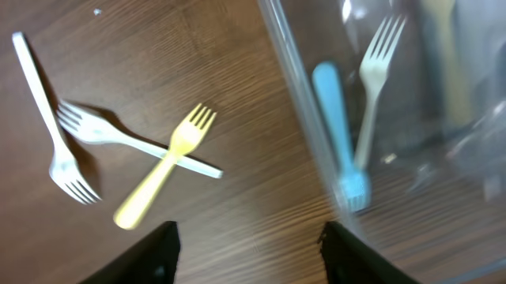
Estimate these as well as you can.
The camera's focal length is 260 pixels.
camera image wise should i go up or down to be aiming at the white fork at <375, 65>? up
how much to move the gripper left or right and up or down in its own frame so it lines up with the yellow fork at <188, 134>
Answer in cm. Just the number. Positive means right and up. (-6.3, -3.1)
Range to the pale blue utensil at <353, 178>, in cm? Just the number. 27.0
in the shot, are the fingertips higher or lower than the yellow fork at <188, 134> lower
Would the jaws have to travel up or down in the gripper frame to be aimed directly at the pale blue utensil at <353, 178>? down
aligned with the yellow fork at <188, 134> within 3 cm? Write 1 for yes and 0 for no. 0
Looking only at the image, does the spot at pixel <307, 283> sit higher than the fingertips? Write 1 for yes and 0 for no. 0
